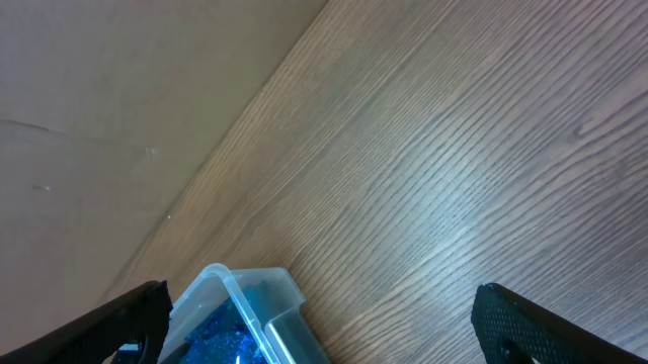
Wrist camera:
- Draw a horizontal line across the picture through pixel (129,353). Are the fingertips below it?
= no
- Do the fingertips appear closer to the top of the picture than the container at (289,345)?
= yes
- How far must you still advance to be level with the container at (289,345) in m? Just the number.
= 0.201
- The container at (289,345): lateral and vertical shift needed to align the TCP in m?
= left by 0.040, down by 0.270
